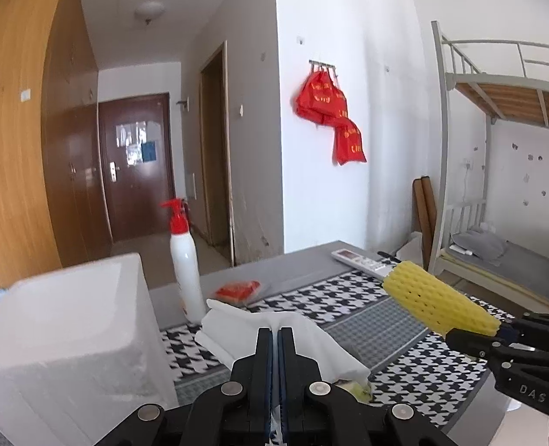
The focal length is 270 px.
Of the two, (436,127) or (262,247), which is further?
(436,127)

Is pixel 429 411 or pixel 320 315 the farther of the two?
pixel 320 315

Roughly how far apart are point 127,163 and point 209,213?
62.65 inches

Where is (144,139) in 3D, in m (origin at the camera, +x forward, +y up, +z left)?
(3.347, 1.248, 1.809)

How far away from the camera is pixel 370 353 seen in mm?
319

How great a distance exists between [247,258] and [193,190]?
63.14 inches

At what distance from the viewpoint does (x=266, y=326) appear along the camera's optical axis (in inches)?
4.82

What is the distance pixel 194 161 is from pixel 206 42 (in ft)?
4.77

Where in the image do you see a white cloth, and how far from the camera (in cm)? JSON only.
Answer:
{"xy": [237, 329], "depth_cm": 12.5}

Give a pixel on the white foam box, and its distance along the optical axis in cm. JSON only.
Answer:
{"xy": [55, 347], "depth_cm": 11.3}

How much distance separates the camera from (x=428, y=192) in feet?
7.22

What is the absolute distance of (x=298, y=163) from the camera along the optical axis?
153.7 centimetres

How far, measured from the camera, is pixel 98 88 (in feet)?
9.23

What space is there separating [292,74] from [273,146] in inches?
17.88

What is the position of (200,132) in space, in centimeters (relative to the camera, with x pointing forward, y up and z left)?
(275.0, 101.7, 79.8)

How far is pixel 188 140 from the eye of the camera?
329.2cm

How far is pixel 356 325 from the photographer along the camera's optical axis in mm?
388

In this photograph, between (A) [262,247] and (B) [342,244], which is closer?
(B) [342,244]

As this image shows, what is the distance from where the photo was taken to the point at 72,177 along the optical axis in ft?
5.09
